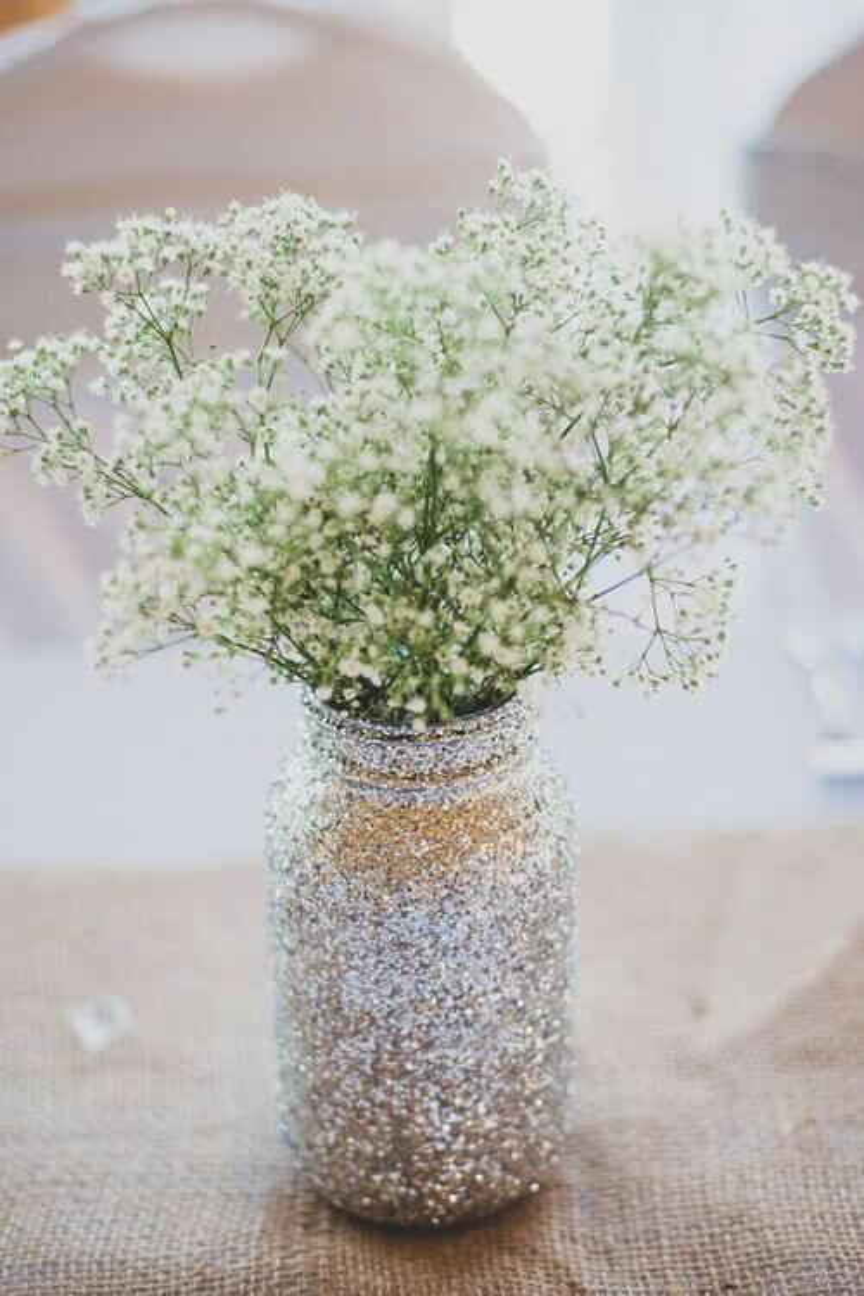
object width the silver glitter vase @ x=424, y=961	9.8 cm
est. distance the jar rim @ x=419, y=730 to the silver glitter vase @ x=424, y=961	8.5 cm
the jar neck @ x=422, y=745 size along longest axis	7.2 cm
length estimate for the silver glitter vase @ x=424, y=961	16.1 cm
